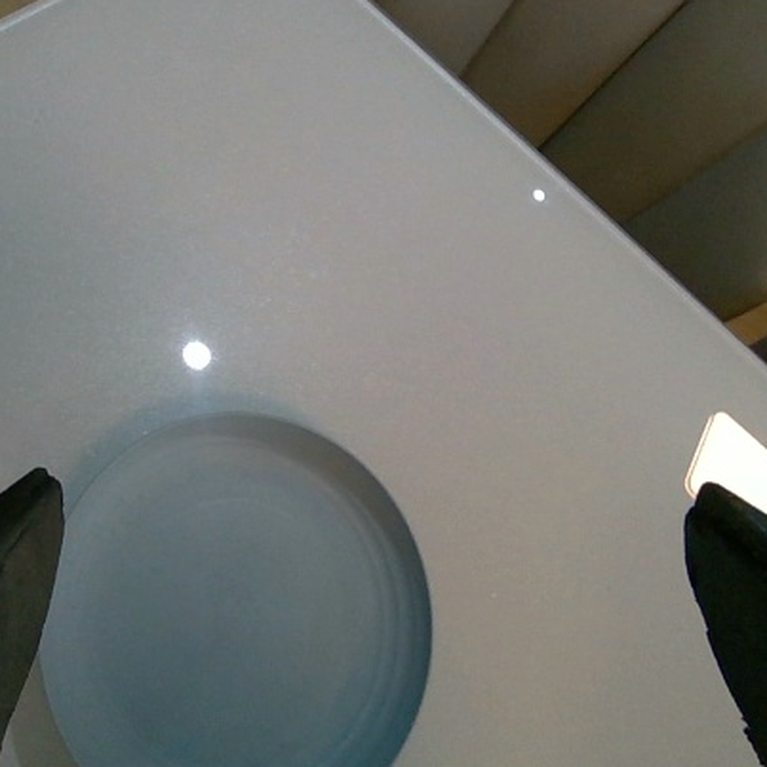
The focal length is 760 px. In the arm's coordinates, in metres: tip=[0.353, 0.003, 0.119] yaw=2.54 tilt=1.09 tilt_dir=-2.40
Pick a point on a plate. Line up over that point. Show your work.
Plate: at (235, 606)
Going straight down, the gripper lands at: (36, 685)
Gap right in the picture ≈ 0.088 m
Gap up in the picture ≈ 0.041 m
Picture right, in the arm's axes = (cos(yaw), sin(yaw)) = (cos(2.54), sin(2.54)) = (-0.824, 0.566)
Picture up, in the arm's axes = (-sin(yaw), cos(yaw)) = (-0.566, -0.824)
Move = gap right × picture right + gap up × picture up = 0.088 × (-0.824, 0.566) + 0.041 × (-0.566, -0.824) = (-0.096, 0.016) m
Target = tip + move = (0.353, 0.003) + (-0.096, 0.016) = (0.257, 0.019) m
Length of the move = √((-0.096)² + 0.016²) = 0.097 m
Lined up before the move (within 0.02 m)? 0.097 ≥ 0.02, so no
